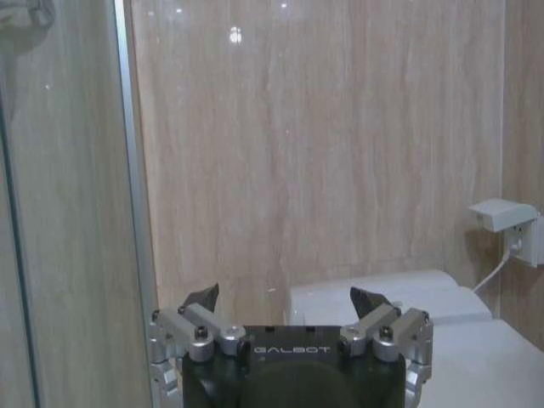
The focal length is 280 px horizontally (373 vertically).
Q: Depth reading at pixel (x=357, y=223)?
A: 82.8 cm.
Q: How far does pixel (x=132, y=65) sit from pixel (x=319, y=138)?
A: 53.9 cm.
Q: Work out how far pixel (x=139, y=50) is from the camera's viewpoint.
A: 77.7 cm.
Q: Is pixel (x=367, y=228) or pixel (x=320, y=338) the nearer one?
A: Pixel (x=320, y=338).
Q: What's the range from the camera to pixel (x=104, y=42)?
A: 73.0 cm.
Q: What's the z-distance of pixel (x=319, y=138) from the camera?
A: 80.1 cm.
